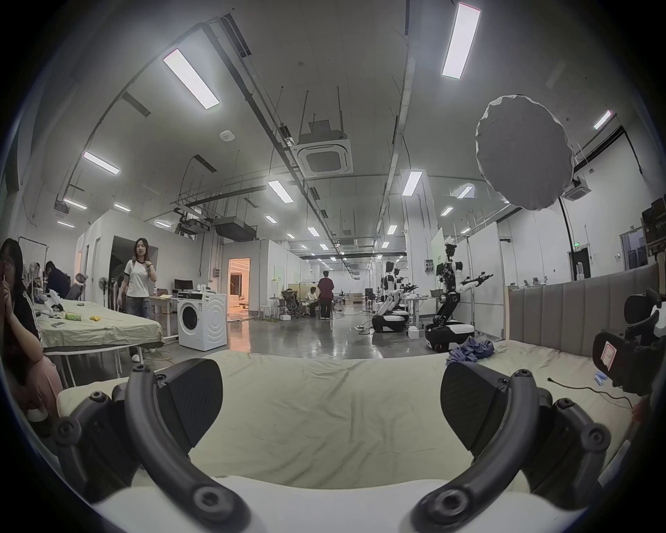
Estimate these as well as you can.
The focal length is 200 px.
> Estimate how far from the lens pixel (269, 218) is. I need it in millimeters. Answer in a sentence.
Pixel (269, 218) sits 8680 millimeters from the camera.
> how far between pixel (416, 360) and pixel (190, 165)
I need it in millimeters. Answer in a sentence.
The distance of pixel (416, 360) from pixel (190, 165) is about 8072 millimeters.
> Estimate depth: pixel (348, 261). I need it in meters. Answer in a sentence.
Along the camera's viewing axis, pixel (348, 261) is 8.785 meters out.
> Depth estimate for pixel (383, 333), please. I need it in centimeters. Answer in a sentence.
From the viewpoint of this photo, pixel (383, 333) is 409.0 centimeters away.
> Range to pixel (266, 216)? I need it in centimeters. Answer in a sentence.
Pixel (266, 216) is at a depth of 864.3 centimeters.
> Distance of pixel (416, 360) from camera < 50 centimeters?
no
